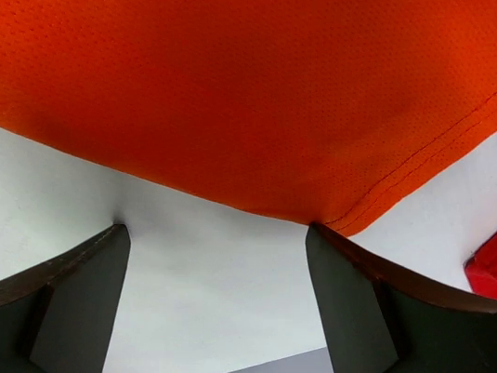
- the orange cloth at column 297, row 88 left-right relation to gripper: right
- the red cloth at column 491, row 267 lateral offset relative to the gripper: right 15 centimetres
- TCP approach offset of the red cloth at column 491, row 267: 1 centimetre
